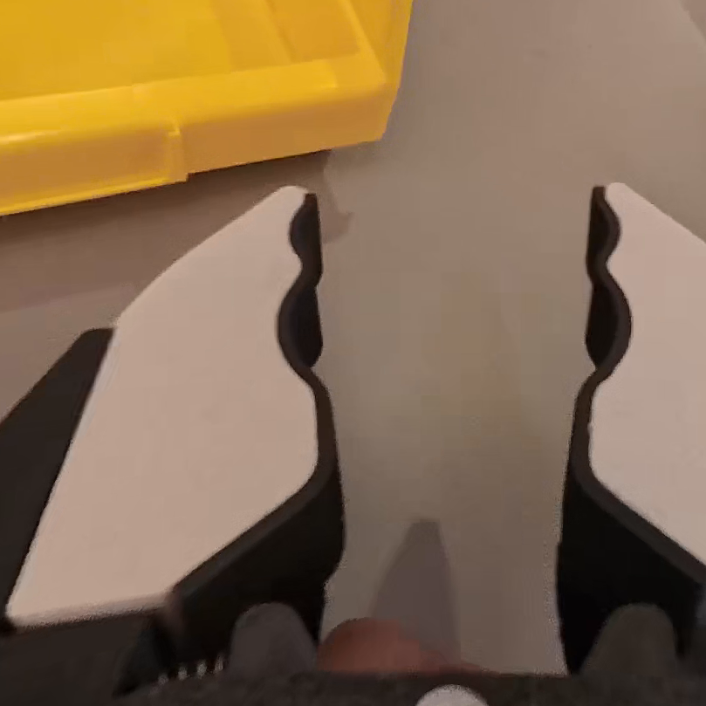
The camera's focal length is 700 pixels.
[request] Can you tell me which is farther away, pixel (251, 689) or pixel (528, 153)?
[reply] Farther: pixel (528, 153)
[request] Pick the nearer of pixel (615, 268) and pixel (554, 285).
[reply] Closer: pixel (615, 268)
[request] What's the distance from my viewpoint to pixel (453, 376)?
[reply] I'd estimate 22.1 cm.
